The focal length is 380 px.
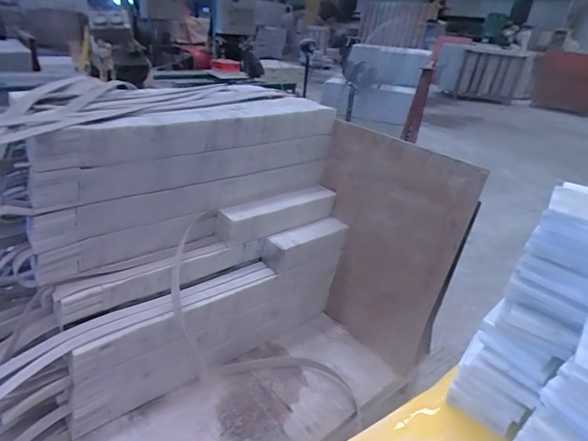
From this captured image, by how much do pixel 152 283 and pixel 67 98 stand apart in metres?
0.591

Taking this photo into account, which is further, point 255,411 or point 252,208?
point 252,208

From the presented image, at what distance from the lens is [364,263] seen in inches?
58.74

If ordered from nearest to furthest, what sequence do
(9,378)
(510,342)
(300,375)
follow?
(510,342) < (9,378) < (300,375)

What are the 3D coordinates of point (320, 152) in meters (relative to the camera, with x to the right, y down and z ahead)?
(0.109, -0.282, 1.547)

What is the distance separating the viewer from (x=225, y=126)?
121.7cm

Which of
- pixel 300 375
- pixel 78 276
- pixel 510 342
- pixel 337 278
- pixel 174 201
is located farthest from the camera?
pixel 337 278

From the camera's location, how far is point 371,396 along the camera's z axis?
1.297 meters

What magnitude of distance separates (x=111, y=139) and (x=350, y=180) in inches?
34.59

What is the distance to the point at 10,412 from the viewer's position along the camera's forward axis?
1004 millimetres

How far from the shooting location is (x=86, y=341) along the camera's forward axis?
102.2cm

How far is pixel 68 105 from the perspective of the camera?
1.083 metres

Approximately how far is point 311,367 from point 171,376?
0.496 metres

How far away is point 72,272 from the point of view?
3.600 ft

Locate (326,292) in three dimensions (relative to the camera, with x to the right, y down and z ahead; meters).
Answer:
(0.140, 0.313, 1.625)

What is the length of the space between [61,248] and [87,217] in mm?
113

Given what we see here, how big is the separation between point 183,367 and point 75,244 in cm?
52.6

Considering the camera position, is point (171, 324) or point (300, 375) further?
point (300, 375)

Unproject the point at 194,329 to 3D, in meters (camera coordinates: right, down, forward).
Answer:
(-0.321, 0.349, 1.204)

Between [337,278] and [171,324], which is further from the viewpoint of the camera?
[337,278]

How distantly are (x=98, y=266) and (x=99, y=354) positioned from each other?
263 mm

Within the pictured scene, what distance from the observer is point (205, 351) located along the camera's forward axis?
128.1 centimetres

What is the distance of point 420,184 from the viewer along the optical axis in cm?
128.1
